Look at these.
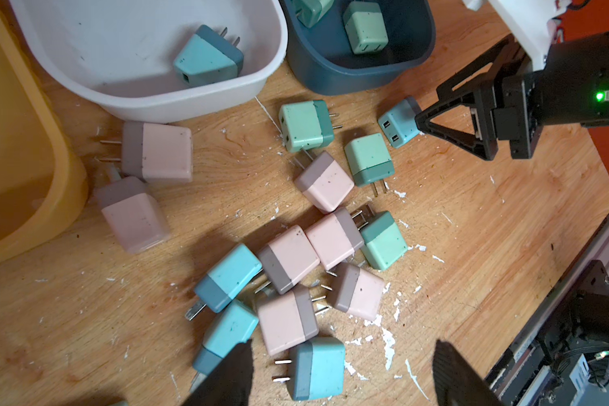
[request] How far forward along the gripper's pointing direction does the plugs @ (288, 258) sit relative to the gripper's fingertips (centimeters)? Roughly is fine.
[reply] 13 cm
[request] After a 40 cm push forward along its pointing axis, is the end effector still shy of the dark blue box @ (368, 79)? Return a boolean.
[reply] false
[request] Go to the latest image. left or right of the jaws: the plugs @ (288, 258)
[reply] left
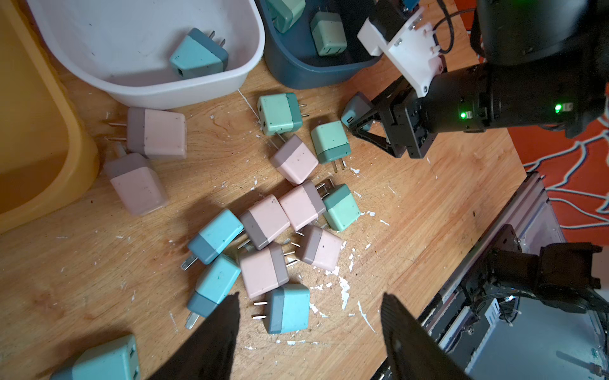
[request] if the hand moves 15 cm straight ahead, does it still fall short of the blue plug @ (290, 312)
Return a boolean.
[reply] false
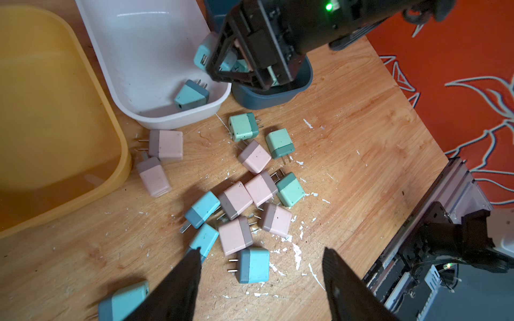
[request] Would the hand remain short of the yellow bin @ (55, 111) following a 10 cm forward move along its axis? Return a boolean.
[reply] true
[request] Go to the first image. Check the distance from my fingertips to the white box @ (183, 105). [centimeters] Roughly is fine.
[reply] 19 cm
